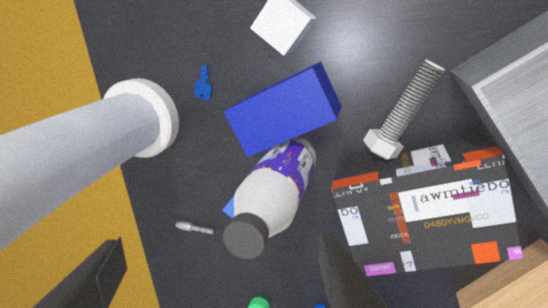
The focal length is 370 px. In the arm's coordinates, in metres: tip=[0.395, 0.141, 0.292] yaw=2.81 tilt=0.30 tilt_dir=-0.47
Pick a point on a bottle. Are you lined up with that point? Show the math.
Bottle: at (269, 197)
Going straight down, the gripper lands at: (308, 119)
Error right in the image ≈ -0.016 m
Error up in the image ≈ -0.040 m
Image right, in the arm's axes = (cos(yaw), sin(yaw)) = (cos(2.81), sin(2.81)) = (-0.946, 0.326)
Image up, in the arm's axes = (-sin(yaw), cos(yaw)) = (-0.326, -0.946)
Move = error right · image right + error up · image up = -0.016 · (-0.946, 0.326) + (-0.040) · (-0.326, -0.946) = (0.028, 0.033) m
Goal = tip + move = (0.395, 0.141) + (0.028, 0.033) = (0.423, 0.174) m
Distance to move = √(0.028² + 0.033²) = 0.043 m
Lined up (within 0.02 m)? 0.043 ≥ 0.02, so no
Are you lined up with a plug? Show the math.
Plug: at (193, 227)
Going straight down, the gripper lands at: (308, 119)
Error right in the image ≈ -0.151 m
Error up in the image ≈ -0.160 m
Image right, in the arm's axes = (cos(yaw), sin(yaw)) = (cos(2.81), sin(2.81)) = (-0.946, 0.326)
Image up, in the arm's axes = (-sin(yaw), cos(yaw)) = (-0.326, -0.946)
Move = error right · image right + error up · image up = -0.151 · (-0.946, 0.326) + (-0.160) · (-0.326, -0.946) = (0.195, 0.102) m
Goal = tip + move = (0.395, 0.141) + (0.195, 0.102) = (0.590, 0.243) m
Distance to move = √(0.195² + 0.102²) = 0.220 m
Lined up (within 0.02 m)? 0.220 ≥ 0.02, so no
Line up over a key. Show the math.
Key: at (203, 85)
Going straight down, the gripper lands at: (308, 119)
Error right in the image ≈ -0.123 m
Error up in the image ≈ 0.019 m
Image right, in the arm's axes = (cos(yaw), sin(yaw)) = (cos(2.81), sin(2.81)) = (-0.946, 0.326)
Image up, in the arm's axes = (-sin(yaw), cos(yaw)) = (-0.326, -0.946)
Move = error right · image right + error up · image up = -0.123 · (-0.946, 0.326) + 0.019 · (-0.326, -0.946) = (0.110, -0.058) m
Goal = tip + move = (0.395, 0.141) + (0.110, -0.058) = (0.505, 0.083) m
Distance to move = √(0.110² + (-0.058)²) = 0.124 m
Lined up before moving (within 0.02 m)? 0.124 ≥ 0.02, so no
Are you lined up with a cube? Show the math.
Cube: at (283, 24)
Going straight down, the gripper lands at: (308, 119)
Error right in the image ≈ -0.025 m
Error up in the image ≈ 0.080 m
Image right, in the arm's axes = (cos(yaw), sin(yaw)) = (cos(2.81), sin(2.81)) = (-0.946, 0.326)
Image up, in the arm's axes = (-sin(yaw), cos(yaw)) = (-0.326, -0.946)
Move = error right · image right + error up · image up = -0.025 · (-0.946, 0.326) + 0.080 · (-0.326, -0.946) = (-0.002, -0.084) m
Goal = tip + move = (0.395, 0.141) + (-0.002, -0.084) = (0.393, 0.057) m
Distance to move = √((-0.002)² + (-0.084)²) = 0.084 m
Lined up (within 0.02 m)? 0.084 ≥ 0.02, so no
